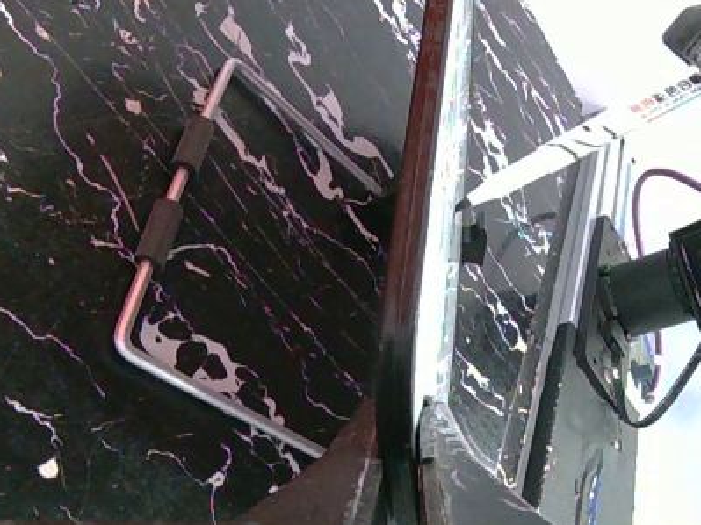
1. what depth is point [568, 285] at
51.4cm
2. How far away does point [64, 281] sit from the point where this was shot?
21.8cm
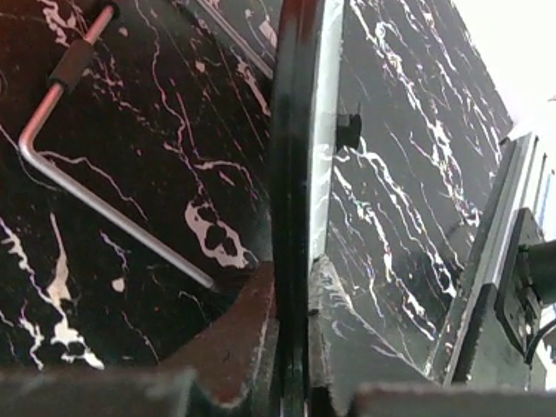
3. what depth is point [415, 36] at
58.1cm
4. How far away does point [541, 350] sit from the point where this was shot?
57.4cm
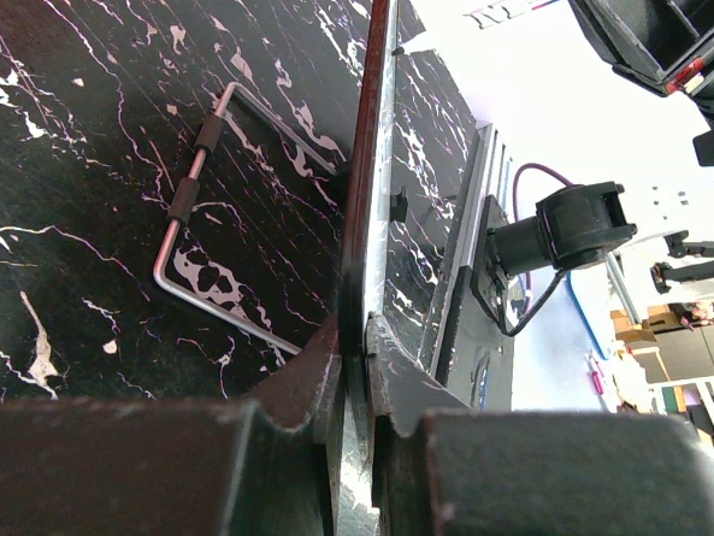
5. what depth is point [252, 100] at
31.3cm
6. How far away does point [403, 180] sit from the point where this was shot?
46.3cm
